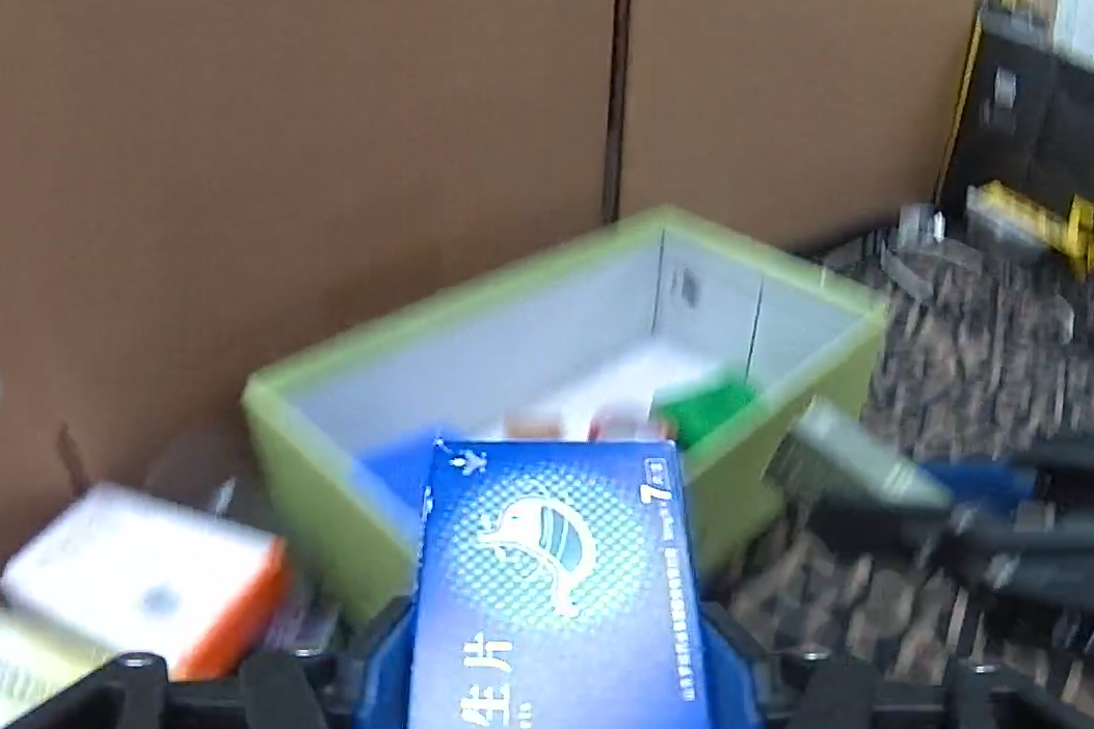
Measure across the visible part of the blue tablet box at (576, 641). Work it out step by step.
Actual span: about 4.5 cm
Edges: (413, 639), (702, 644)
Span in pixels = sqrt((702 - 413)^2 + (644 - 639)^2) = 289 px
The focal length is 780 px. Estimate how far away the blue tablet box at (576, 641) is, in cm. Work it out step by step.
Depth = focal length * actual span / span in pixels = 780 * 4.5 / 289 = 12.1 cm
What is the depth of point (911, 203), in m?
0.769
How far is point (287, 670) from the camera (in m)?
0.093
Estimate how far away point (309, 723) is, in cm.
8.1
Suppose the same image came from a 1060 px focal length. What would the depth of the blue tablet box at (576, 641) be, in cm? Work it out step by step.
Depth = focal length * actual span / span in pixels = 1060 * 4.5 / 289 = 16.5 cm
